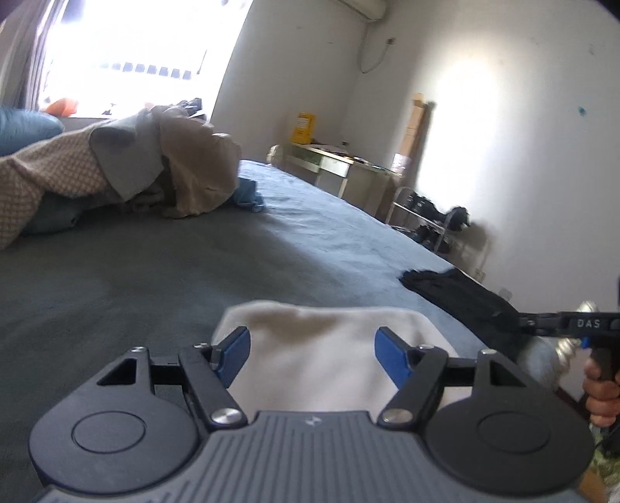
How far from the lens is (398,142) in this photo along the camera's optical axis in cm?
205.0

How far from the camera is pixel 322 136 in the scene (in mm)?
2428

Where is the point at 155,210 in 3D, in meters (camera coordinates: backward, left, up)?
(-0.516, 0.317, 0.115)

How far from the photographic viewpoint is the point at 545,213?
1.273 m

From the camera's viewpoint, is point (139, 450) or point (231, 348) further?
point (231, 348)

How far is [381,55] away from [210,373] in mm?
2859

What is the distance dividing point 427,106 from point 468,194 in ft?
2.521

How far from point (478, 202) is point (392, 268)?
1.406 meters

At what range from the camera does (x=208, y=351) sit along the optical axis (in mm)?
102

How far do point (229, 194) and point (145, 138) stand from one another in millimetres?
234

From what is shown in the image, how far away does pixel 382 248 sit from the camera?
720 mm

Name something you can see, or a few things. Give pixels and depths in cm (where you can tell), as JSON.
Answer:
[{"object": "desk", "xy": [336, 166], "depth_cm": 194.1}, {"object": "folded cream cloth", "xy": [321, 344]}, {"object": "grey bedspread", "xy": [155, 271], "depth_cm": 34.0}]

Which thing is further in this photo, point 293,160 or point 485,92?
point 293,160

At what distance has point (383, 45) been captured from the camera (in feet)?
6.656

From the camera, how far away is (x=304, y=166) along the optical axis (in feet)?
7.185

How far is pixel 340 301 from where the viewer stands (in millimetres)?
411

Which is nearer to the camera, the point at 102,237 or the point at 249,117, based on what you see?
the point at 102,237

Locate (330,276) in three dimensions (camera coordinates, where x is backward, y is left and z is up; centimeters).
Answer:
(-48.0, -2.8, -1.5)
